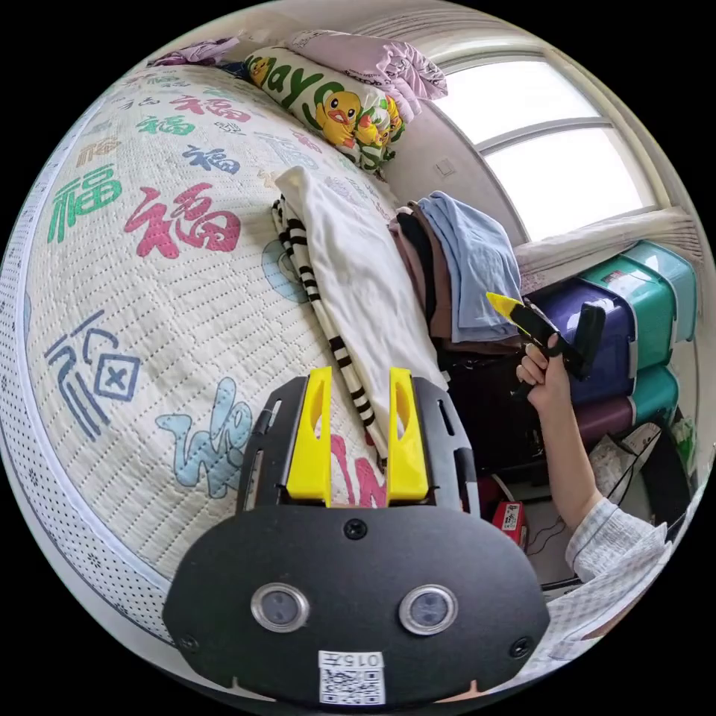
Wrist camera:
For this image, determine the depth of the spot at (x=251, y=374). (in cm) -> 20.5 centimeters.
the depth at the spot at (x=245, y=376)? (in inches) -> 7.8 inches.
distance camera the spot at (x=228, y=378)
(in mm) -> 184 millimeters.
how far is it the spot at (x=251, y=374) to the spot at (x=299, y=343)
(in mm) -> 81 millimeters.
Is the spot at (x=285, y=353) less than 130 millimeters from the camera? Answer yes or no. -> No.
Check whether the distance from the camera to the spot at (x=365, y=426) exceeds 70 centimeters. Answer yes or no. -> No.
